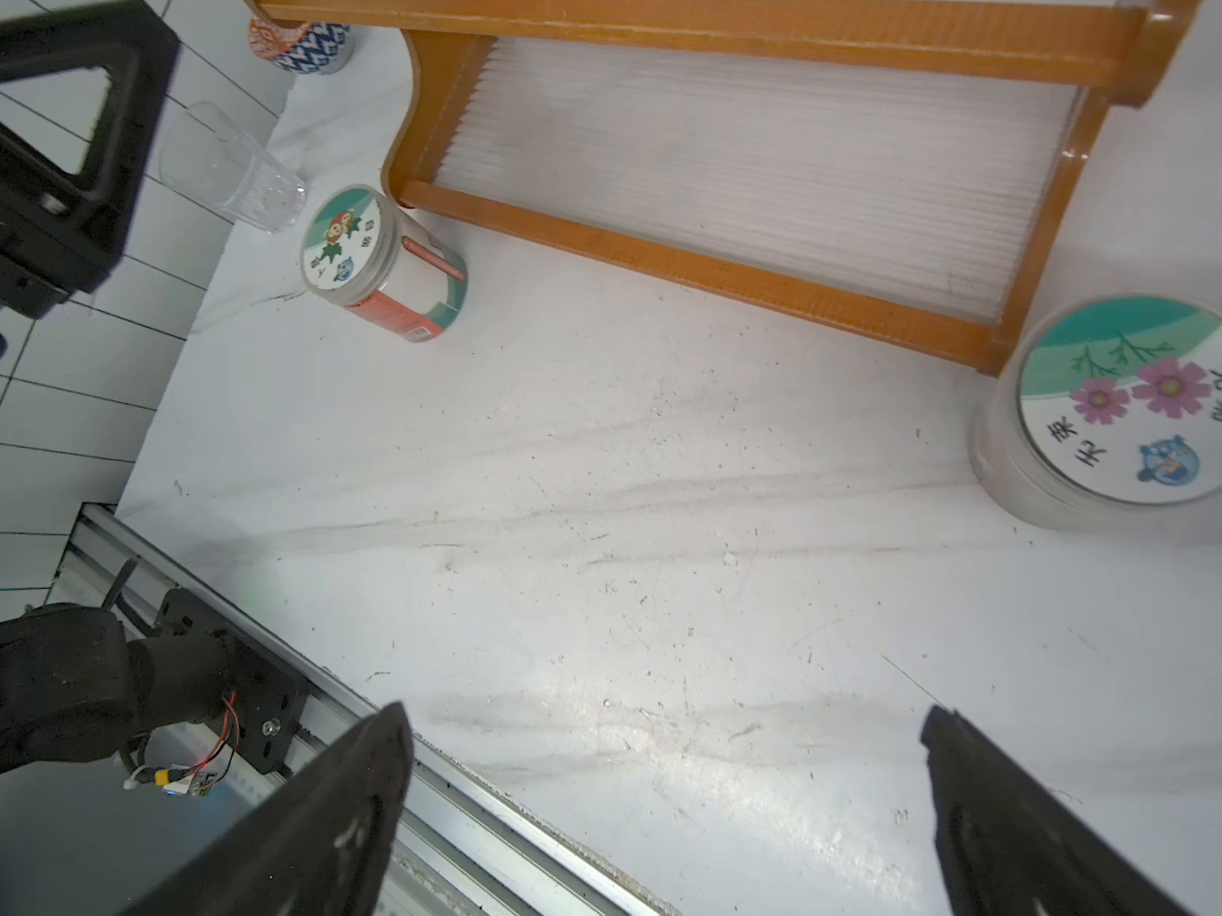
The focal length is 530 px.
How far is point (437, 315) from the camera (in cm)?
43.5
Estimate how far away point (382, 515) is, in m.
0.432
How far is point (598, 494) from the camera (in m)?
0.368
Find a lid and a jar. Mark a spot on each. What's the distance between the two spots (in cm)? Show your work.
Lid: pixel (1140, 386), depth ≈ 20.0 cm
Jar: pixel (375, 264), depth ≈ 37.6 cm
Difference across the image ≈ 39.5 cm
Depth difference = 37.6 - 20.0 = 17.6 cm
Total distance = √(difference across the image² + depth difference²) = √(39.5² + 17.6²) = 43.2 cm
